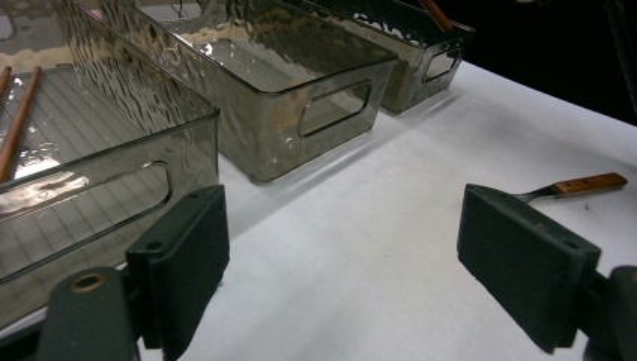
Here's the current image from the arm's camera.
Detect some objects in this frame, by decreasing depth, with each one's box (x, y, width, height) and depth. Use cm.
1. clear gray plastic bin: [101, 0, 294, 182]; 36.9 cm
2. clear gray plastic bin: [279, 0, 196, 113]; 33.6 cm
3. wooden handle utensil: [515, 173, 113, 29]; 31.9 cm
4. clear gray plastic bin: [0, 0, 219, 329]; 25.1 cm
5. wooden handle utensil: [0, 66, 42, 116]; 22.7 cm

